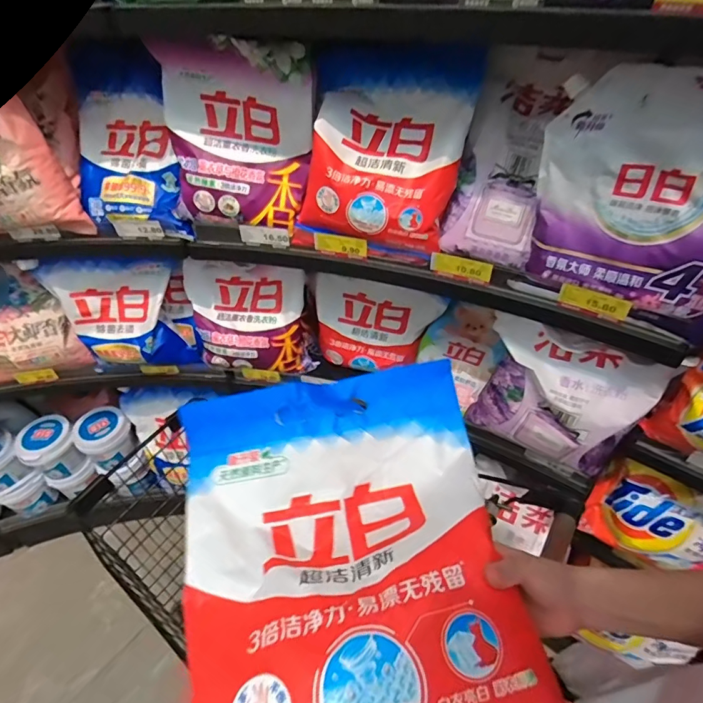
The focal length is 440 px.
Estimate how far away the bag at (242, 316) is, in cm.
103.1
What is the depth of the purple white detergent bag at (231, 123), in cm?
73.5
